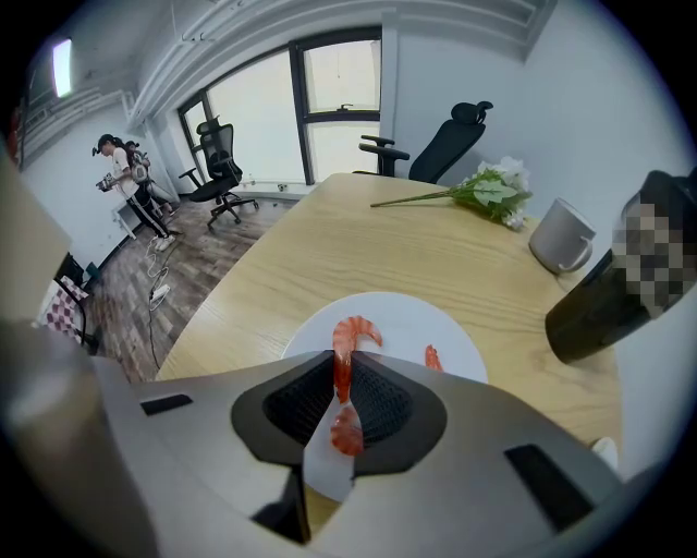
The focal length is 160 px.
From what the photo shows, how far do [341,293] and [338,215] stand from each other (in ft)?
0.481

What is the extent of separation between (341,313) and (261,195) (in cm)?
254.9

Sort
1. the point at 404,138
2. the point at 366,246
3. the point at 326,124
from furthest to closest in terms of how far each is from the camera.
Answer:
the point at 326,124, the point at 404,138, the point at 366,246

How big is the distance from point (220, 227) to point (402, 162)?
2.159 m

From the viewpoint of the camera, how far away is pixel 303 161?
1.792 meters

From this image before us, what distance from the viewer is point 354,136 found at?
1.448 metres

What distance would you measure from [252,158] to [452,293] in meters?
2.914

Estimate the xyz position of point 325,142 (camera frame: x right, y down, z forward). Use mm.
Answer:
(-232, -1526, 1587)

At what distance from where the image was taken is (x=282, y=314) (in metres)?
0.148

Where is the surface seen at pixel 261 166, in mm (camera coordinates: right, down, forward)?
(-1226, -1601, 2014)

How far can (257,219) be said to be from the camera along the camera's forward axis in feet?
5.751

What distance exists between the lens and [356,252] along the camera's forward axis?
0.194 meters

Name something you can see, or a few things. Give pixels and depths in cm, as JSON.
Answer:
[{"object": "shrimp", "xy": [343, 392], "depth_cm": 9.7}]

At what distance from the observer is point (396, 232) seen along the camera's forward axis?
21.5cm

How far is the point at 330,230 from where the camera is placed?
227 mm

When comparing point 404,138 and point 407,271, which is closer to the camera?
point 407,271

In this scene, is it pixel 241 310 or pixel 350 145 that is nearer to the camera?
pixel 241 310

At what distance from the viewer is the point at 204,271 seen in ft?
4.279
